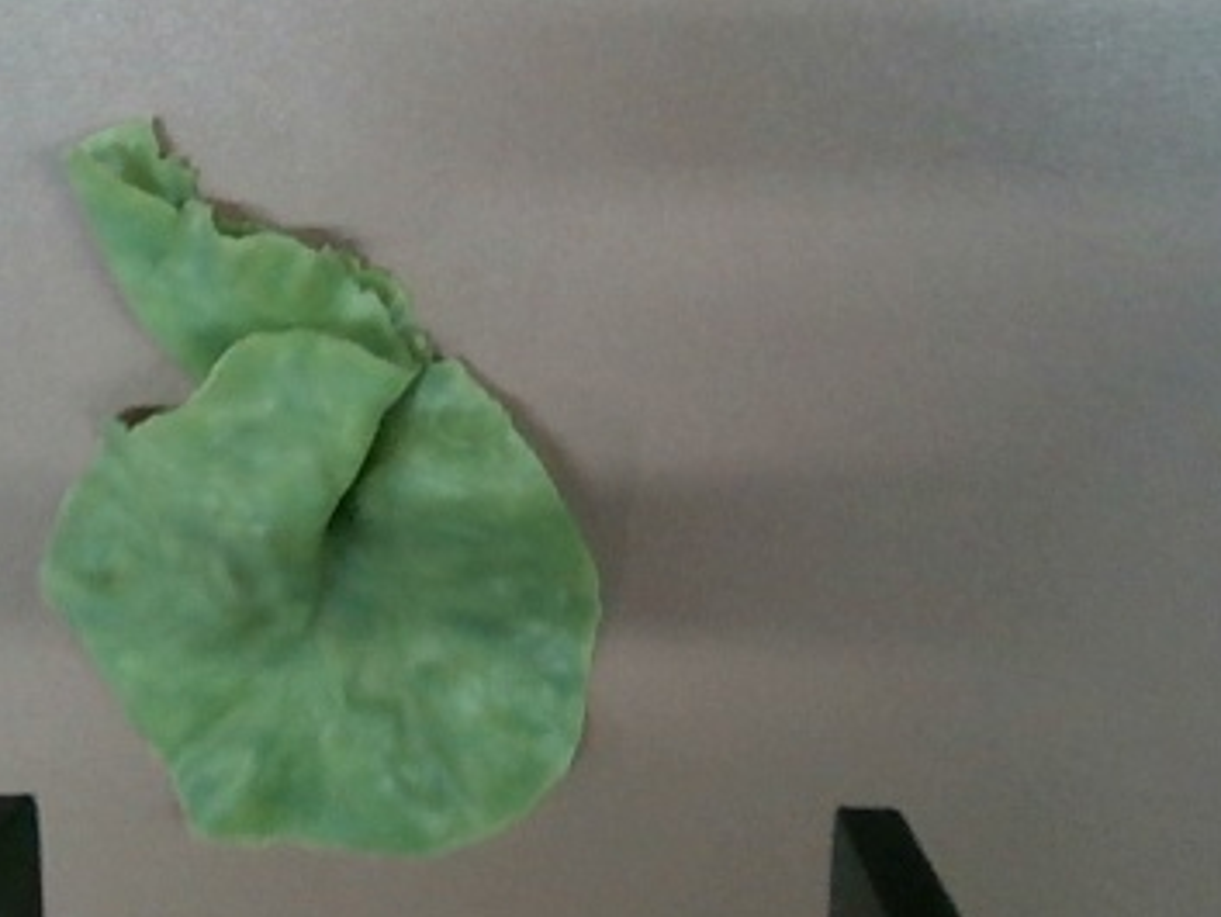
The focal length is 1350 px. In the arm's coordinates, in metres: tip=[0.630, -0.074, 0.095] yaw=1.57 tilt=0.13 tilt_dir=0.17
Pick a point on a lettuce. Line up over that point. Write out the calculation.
Lettuce: pixel (333, 593)
Where the gripper would land: (457, 586)
Gap right in the picture ≈ -0.024 m
Gap up in the picture ≈ -0.001 m
Picture right, in the arm's axes = (cos(yaw), sin(yaw)) = (cos(1.57), sin(1.57)) = (0.001, 1.000)
Picture up, in the arm's axes = (-sin(yaw), cos(yaw)) = (-1.000, 0.001)
Move = gap right × picture right + gap up × picture up = -0.024 × (0.001, 1.000) + (-0.001) × (-1.000, 0.001) = (0.001, -0.024) m
New position = tip + move = (0.630, -0.074) + (0.001, -0.024) = (0.631, -0.098) m
Distance to move = √(0.001² + (-0.024)²) = 0.024 m
Lined up to begin with (within 0.02 m)? 0.024 ≥ 0.02, so no
